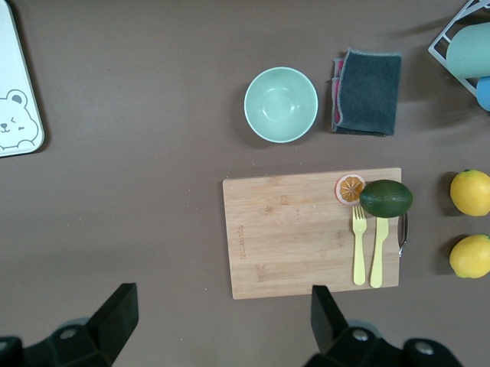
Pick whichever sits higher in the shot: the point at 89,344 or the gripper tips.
The gripper tips.
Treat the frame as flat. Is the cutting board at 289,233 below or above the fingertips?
Above.
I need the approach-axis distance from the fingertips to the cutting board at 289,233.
0.39 meters.
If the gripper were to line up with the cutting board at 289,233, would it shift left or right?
Right.
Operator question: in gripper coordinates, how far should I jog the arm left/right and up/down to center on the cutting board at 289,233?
0.10 meters right / 0.08 meters down.
